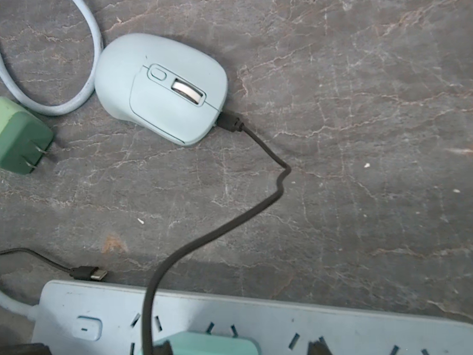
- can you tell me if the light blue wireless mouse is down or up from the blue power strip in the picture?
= up
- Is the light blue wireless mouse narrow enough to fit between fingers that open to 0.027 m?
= No
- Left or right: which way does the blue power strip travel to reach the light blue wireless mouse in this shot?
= left
